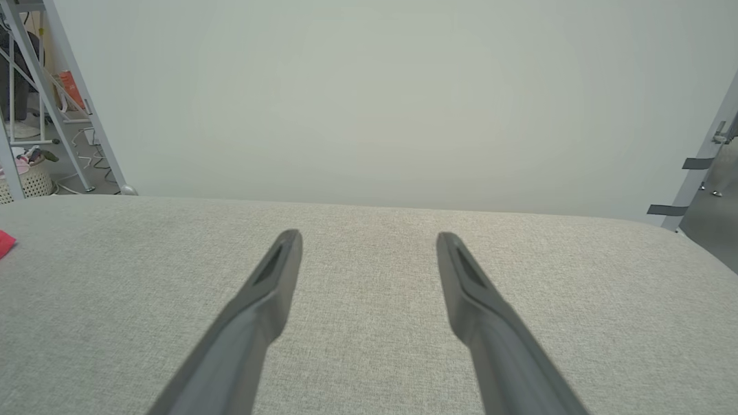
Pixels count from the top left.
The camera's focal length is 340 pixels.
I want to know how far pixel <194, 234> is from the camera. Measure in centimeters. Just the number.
40.4
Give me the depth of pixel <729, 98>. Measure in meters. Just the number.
0.500
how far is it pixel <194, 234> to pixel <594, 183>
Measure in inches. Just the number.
25.6
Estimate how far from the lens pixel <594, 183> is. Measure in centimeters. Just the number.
60.5
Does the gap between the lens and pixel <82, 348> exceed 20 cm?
Yep
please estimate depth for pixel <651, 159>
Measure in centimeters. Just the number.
56.9
